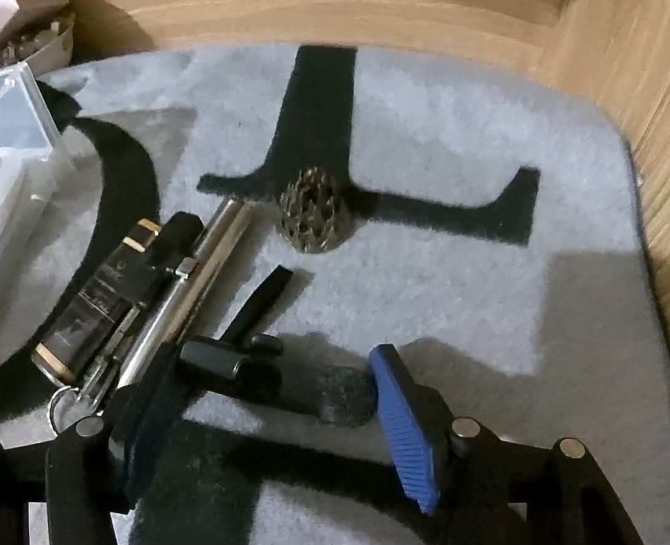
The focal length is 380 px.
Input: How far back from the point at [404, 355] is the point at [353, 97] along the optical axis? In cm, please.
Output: approx. 7cm
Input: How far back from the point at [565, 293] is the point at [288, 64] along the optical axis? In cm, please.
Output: approx. 7cm
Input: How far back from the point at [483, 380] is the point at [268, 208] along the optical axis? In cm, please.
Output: approx. 4cm
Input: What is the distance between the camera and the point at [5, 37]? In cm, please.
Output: approx. 18cm
